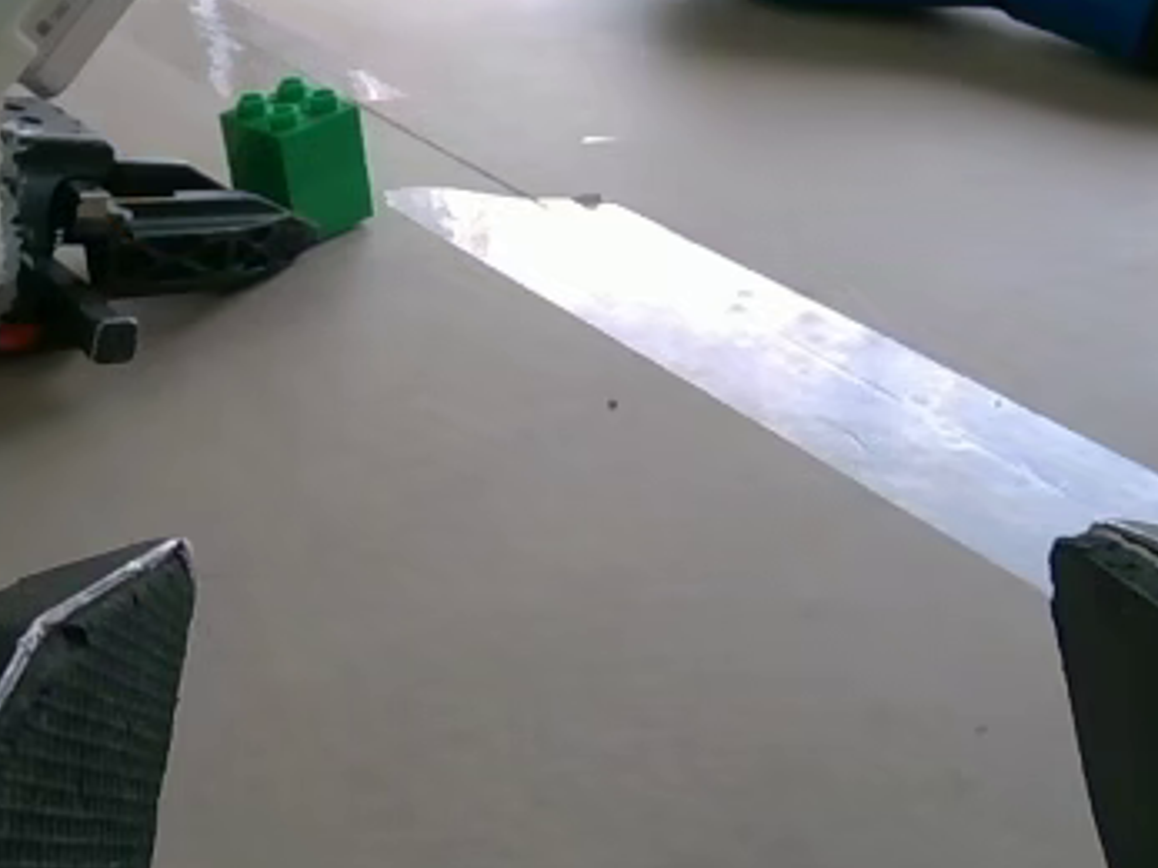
<question>Tell me if the green cube seen at x=292, y=138 is wider than 7.9 centimeters. Write 1 for yes and 0 for no.</question>
<answer>0</answer>
<question>Where along the depth axis is the green cube seen at x=292, y=138, counting from the camera? Use centimeters.</question>
<answer>37.9</answer>
